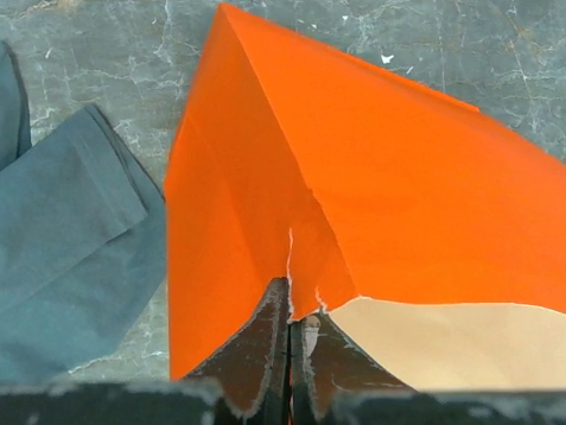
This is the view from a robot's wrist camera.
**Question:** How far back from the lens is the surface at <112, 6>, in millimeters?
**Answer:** 343 millimeters

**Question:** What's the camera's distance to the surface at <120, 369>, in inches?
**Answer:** 15.0 inches

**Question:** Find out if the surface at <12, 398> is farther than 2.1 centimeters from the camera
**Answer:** yes

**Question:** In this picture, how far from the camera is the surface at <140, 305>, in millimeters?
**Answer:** 366 millimeters

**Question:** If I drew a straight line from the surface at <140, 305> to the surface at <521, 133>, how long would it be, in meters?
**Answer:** 0.357 meters

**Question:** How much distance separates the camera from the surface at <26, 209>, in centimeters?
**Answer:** 31.4 centimeters

